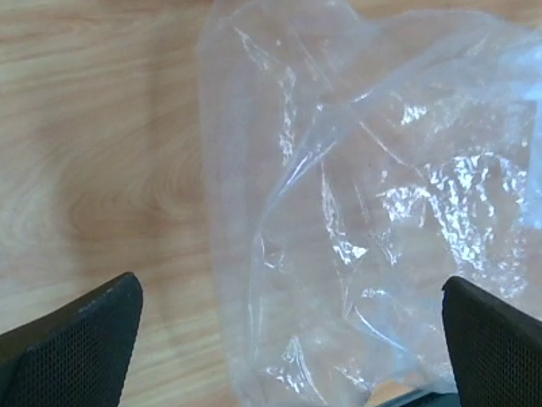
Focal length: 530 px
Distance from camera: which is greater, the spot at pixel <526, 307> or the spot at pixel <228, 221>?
The spot at pixel <526, 307>
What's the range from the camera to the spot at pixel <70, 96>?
26.4 cm
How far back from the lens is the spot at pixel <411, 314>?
32.6 cm
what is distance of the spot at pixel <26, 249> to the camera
26.3 cm
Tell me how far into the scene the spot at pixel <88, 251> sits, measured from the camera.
27.2 cm
